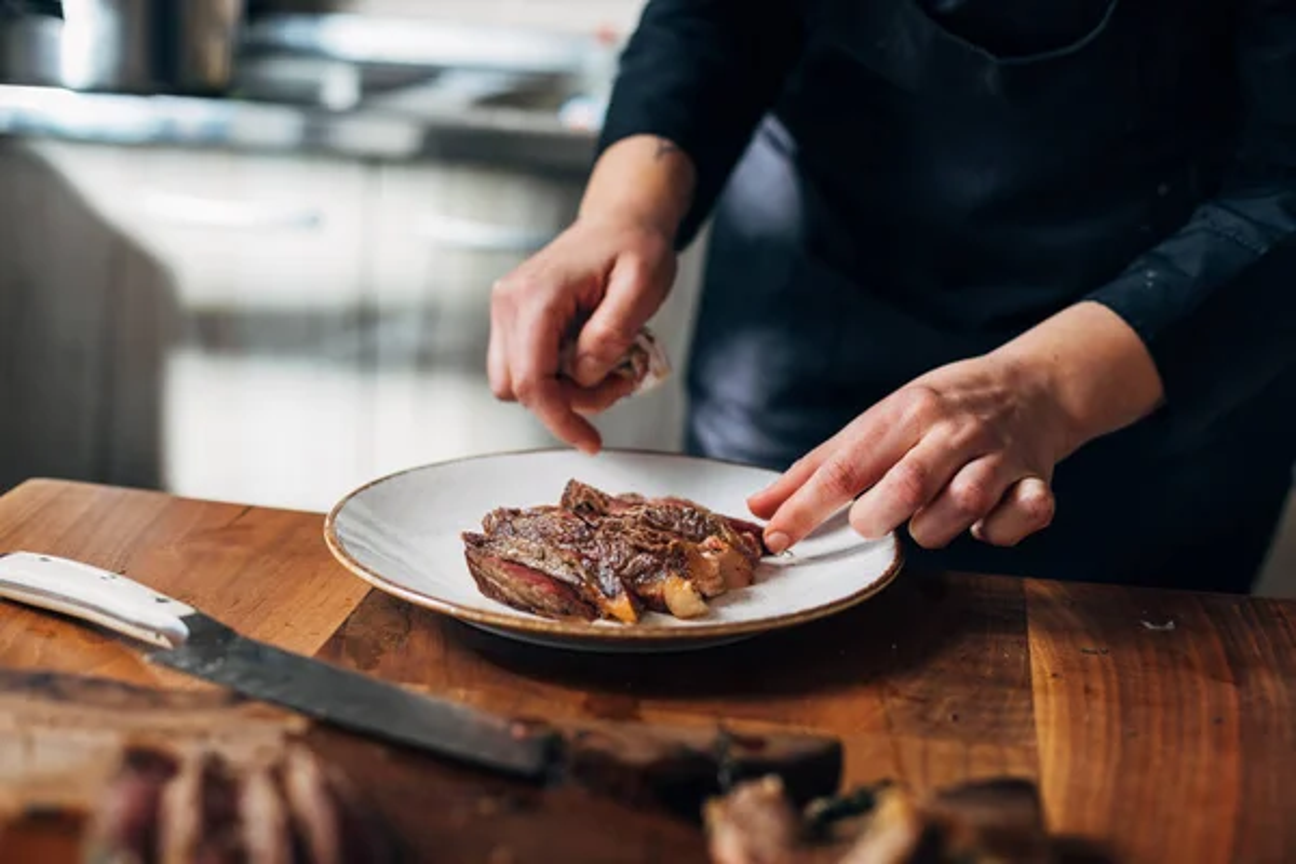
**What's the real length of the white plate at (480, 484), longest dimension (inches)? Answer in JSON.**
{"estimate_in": 11.2}

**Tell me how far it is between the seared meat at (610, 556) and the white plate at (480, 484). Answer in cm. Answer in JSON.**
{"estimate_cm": 15.5}

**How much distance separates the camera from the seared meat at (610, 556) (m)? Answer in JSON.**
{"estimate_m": 1.126}

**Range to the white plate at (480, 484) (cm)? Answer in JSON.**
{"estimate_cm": 126.0}

